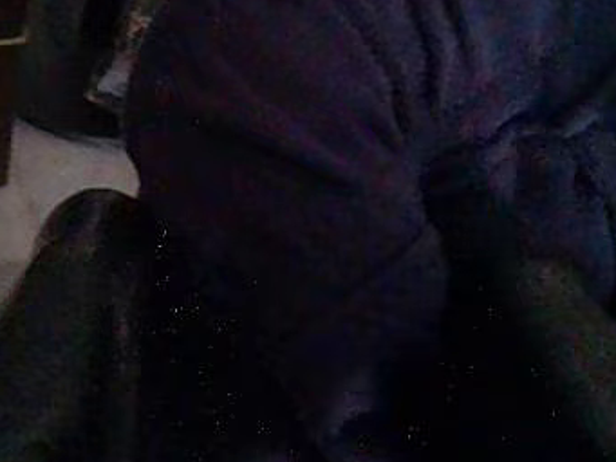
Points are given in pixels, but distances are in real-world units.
What's the distance between pixel (562, 228) and pixel (578, 165)?
Answer: 0.4 in
How far does pixel (383, 27) lie from the point of view of this shot?
(A) 4.5 in
(B) 2.3 in
(C) 6.4 in
(D) 3.2 in
Answer: (D) 3.2 in
Estimate the distance that separates pixel (600, 154) and pixel (383, 27).
(A) 1.7 in
(B) 3.6 in
Answer: (A) 1.7 in
Estimate depth: pixel (600, 154).
(A) 7.4 in
(B) 1.3 in
(C) 2.4 in
(D) 4.2 in
Answer: (D) 4.2 in
